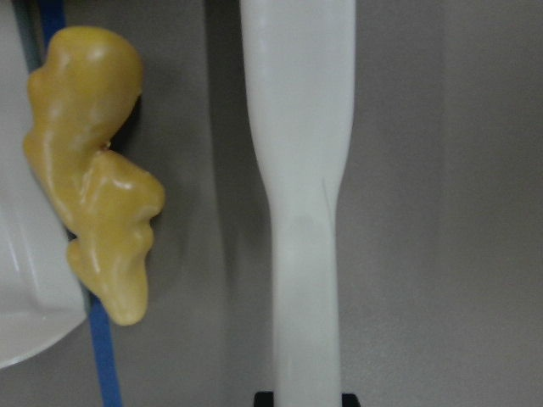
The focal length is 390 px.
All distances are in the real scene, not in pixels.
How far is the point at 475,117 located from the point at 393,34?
61mm

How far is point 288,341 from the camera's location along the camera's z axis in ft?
0.41

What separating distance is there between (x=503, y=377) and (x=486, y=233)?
98 mm

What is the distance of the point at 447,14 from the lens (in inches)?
7.36

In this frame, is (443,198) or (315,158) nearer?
(315,158)

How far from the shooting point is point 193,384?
0.22m

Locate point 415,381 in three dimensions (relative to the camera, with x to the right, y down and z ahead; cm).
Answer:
(8.6, 10.7, 23.5)

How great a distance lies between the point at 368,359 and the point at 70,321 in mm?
163

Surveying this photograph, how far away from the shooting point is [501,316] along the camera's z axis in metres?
0.23

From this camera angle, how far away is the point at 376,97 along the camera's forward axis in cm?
19.3

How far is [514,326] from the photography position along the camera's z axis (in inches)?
9.18

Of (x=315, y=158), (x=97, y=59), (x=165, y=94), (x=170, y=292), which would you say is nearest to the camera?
(x=315, y=158)

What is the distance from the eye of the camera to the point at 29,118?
0.578 ft

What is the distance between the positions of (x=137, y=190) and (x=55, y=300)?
0.08 meters

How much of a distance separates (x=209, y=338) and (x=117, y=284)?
64mm

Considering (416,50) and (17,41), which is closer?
(17,41)

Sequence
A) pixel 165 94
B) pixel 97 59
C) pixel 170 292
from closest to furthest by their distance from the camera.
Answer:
pixel 97 59
pixel 165 94
pixel 170 292

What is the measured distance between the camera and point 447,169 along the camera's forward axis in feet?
0.67

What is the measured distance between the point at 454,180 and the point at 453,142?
0.78 inches

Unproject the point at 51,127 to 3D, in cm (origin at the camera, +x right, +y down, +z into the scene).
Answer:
(-8.9, -3.0, 15.7)

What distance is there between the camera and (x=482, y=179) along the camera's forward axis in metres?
0.21

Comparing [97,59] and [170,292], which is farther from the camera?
[170,292]

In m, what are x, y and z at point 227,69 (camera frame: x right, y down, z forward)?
(-0.021, -0.062, 0.183)
